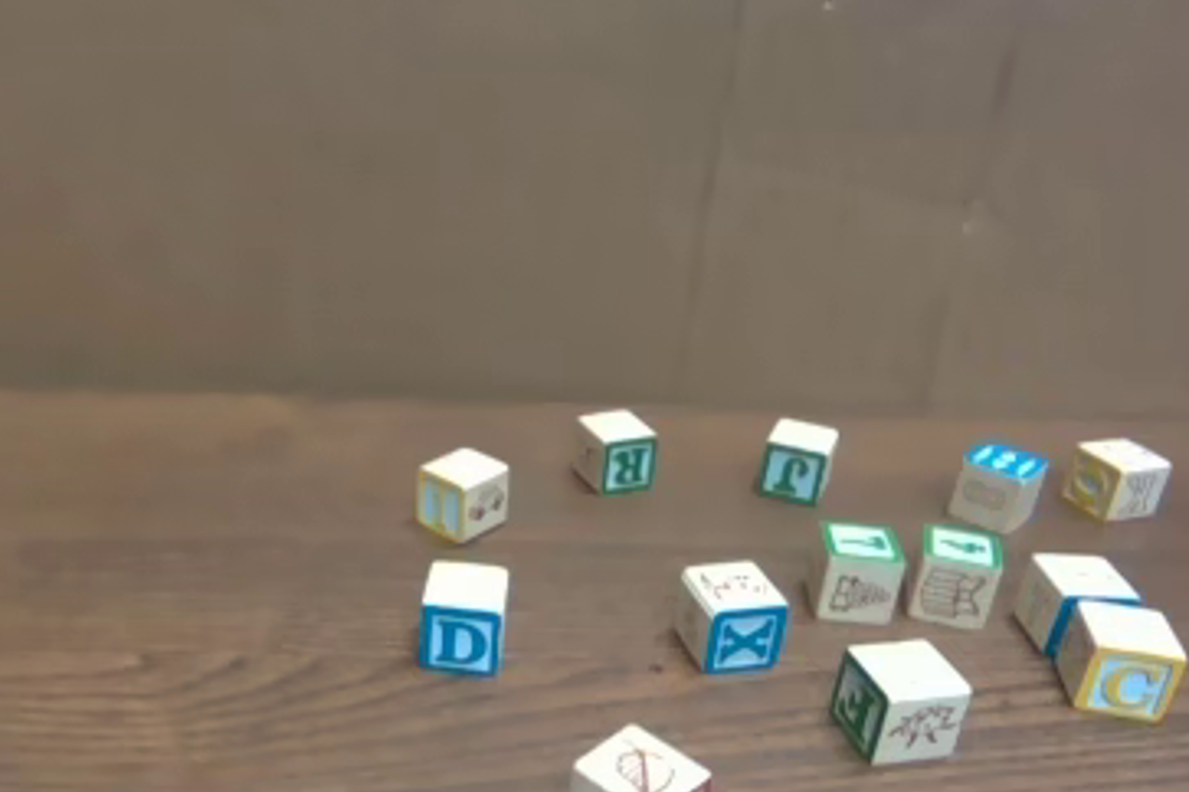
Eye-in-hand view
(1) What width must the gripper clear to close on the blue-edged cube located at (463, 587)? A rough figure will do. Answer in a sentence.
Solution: To fit around the blue-edged cube located at (463, 587), the fingers should spread 3 centimetres.
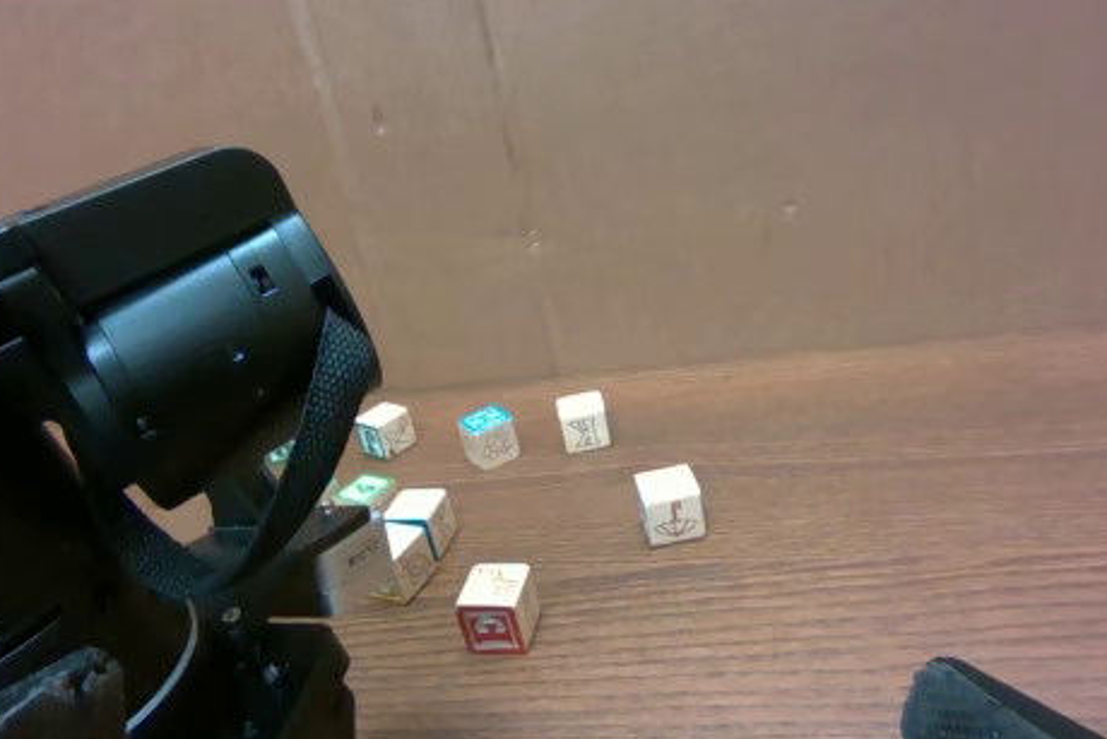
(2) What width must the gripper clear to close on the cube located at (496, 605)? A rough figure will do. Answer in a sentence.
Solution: To fit around the cube located at (496, 605), the fingers should spread 4 centimetres.
